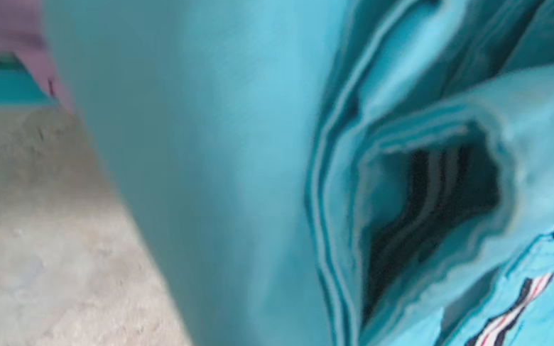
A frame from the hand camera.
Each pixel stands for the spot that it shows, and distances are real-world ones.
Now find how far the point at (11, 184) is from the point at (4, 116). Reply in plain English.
In the real scene, the point at (4, 116) and the point at (11, 184) are separated by 4 cm, point to point.
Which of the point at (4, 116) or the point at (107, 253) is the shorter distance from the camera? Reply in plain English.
Comparing the point at (4, 116) and the point at (107, 253), the smaller distance from the camera belongs to the point at (4, 116).
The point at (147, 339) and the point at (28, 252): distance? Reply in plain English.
A string stretched from the point at (147, 339) to the point at (28, 252) would measure 10 cm.
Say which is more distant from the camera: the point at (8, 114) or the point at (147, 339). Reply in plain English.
Of the point at (8, 114) and the point at (147, 339), the more remote from the camera is the point at (147, 339).
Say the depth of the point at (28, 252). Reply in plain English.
The point at (28, 252) is at a depth of 30 cm.
